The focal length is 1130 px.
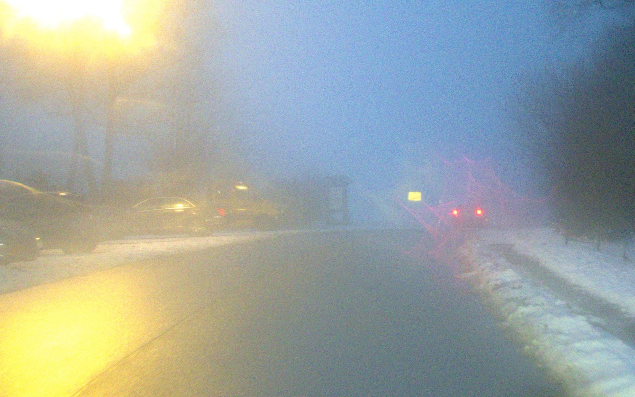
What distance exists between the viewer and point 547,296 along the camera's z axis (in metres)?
14.1

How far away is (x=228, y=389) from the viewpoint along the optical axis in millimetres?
8430

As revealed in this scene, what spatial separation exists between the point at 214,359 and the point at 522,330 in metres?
3.66

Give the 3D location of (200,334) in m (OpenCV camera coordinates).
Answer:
(-1.18, 1.44, 11.66)

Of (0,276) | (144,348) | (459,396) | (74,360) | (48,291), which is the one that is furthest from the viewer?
(0,276)

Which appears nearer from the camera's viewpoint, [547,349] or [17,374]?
[17,374]

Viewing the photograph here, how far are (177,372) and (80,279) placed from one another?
989cm

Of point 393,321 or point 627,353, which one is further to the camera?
point 393,321

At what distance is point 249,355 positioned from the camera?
33.3 feet

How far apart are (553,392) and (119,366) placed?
3558 mm

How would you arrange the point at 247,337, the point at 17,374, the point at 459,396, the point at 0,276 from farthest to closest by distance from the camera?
the point at 0,276 > the point at 247,337 > the point at 17,374 > the point at 459,396

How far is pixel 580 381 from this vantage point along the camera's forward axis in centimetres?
867

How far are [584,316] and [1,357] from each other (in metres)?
6.26

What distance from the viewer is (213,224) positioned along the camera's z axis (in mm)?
38696

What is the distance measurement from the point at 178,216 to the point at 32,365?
29313 mm

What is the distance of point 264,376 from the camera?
9135mm

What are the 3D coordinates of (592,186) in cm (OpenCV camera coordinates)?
(758, -22, 3097)

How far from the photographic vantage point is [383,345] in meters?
11.0

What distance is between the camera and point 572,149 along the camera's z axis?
3102 cm

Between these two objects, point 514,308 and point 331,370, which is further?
point 514,308

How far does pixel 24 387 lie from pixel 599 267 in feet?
39.8

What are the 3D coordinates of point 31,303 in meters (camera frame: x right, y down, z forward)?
(-3.66, 1.39, 14.62)

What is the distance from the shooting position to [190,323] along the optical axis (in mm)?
12505
